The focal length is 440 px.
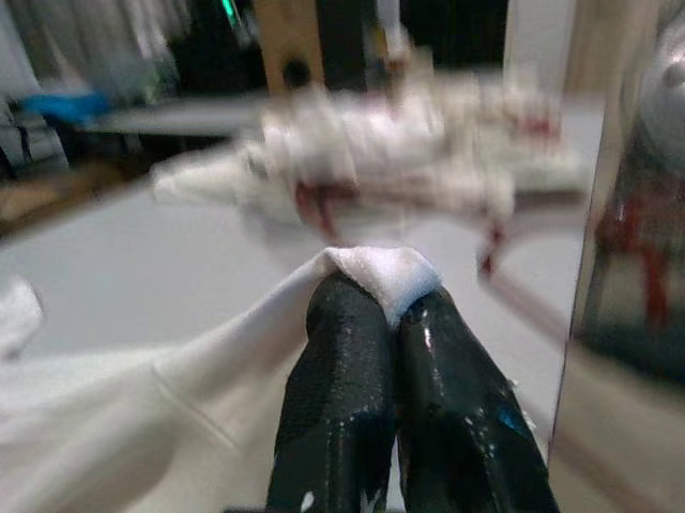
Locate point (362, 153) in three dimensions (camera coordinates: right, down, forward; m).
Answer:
(0.021, -0.135, 0.567)

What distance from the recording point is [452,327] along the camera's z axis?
70 mm

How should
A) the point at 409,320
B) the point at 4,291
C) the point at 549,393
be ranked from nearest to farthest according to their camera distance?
the point at 409,320 < the point at 549,393 < the point at 4,291

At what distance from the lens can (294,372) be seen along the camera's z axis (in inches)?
2.63

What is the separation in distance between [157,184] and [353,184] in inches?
13.74

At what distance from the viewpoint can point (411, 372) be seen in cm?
6.4

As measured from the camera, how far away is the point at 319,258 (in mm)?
96

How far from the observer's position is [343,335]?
2.64 inches

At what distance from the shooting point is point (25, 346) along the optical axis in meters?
0.409

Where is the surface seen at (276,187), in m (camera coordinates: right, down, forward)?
(-0.084, -0.084, 0.528)

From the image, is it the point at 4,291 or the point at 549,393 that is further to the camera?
the point at 4,291

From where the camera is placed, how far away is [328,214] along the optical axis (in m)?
0.543

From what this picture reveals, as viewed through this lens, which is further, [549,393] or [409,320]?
[549,393]

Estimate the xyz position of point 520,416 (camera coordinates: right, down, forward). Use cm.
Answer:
(2.5, 2.3, 6.3)

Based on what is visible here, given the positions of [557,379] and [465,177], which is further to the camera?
[465,177]

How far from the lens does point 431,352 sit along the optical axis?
6.5 centimetres

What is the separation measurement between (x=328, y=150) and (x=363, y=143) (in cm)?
9.4

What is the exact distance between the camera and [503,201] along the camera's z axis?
0.563 metres

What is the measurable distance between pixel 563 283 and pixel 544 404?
0.154 m

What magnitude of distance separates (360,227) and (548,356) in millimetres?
288

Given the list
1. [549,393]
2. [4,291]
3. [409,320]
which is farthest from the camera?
[4,291]

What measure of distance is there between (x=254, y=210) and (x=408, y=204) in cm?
21.7
